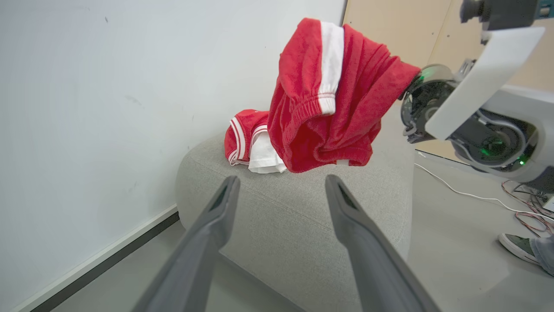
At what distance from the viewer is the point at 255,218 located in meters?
0.427

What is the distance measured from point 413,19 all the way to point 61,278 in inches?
69.61

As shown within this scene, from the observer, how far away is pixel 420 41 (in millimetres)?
1126

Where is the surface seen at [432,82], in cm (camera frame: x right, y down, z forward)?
(12.9, -7.0, 17.0)

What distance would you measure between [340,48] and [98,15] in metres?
0.470

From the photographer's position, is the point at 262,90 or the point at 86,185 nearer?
the point at 86,185

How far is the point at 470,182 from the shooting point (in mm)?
1191

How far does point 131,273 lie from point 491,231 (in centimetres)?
137.4

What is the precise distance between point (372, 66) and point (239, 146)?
11.95 inches

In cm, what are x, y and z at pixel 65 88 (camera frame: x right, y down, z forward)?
(-39.4, -14.5, 37.1)

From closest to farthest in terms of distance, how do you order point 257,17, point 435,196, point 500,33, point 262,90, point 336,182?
1. point 336,182
2. point 500,33
3. point 257,17
4. point 262,90
5. point 435,196

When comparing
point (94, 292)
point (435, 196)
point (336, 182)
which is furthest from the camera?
point (435, 196)

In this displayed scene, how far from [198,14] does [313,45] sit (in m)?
0.517

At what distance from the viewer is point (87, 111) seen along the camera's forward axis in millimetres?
415

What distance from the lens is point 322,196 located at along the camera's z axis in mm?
414

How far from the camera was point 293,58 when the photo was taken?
7.93 inches

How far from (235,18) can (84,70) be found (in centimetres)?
45.3

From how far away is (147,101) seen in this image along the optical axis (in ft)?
1.692

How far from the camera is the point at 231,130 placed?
0.490m

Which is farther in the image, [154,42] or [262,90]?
[262,90]

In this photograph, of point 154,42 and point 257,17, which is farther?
point 257,17

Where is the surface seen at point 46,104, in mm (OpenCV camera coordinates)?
(-415, -112, 356)

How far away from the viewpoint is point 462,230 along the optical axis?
0.863 metres
